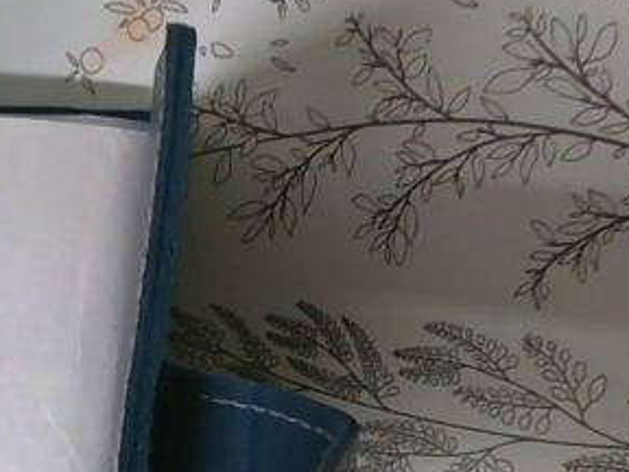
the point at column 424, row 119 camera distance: 6.2 inches.
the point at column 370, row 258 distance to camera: 6.3 inches.
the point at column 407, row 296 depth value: 6.2 inches.
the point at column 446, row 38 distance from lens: 6.2 inches.
